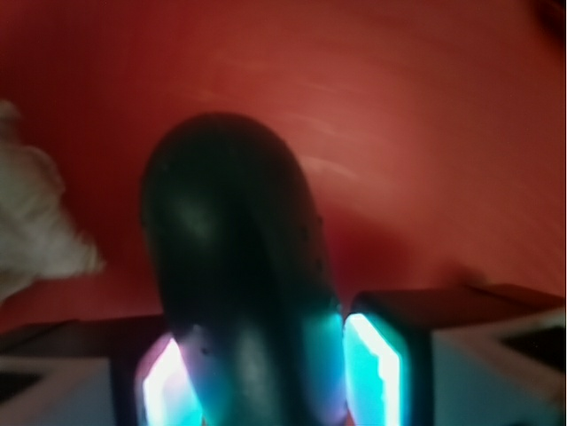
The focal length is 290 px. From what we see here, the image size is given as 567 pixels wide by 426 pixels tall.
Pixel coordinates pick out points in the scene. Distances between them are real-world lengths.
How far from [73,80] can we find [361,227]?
7.8cm

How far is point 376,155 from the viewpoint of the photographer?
0.072m

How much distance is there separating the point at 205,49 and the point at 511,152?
3.33 inches

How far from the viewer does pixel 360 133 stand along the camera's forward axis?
7.0 cm

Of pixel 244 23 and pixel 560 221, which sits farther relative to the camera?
pixel 560 221

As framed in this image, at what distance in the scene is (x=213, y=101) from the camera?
0.066 metres

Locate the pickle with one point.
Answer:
(235, 267)

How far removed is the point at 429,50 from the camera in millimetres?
66

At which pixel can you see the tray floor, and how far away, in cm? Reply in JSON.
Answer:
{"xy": [425, 133], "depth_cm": 7.2}

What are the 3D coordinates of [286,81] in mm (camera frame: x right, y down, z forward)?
(4, -31, 65)

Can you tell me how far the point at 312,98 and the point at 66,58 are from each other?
2.23 inches

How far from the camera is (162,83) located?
6.5 centimetres

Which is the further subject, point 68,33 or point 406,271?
point 406,271

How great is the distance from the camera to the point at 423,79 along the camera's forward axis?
0.068 meters

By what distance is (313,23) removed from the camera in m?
0.063

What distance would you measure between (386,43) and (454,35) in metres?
0.018

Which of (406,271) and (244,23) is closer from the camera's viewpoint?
(244,23)

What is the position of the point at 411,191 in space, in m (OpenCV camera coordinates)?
(0.037, -0.007, 0.076)

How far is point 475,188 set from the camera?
0.078m
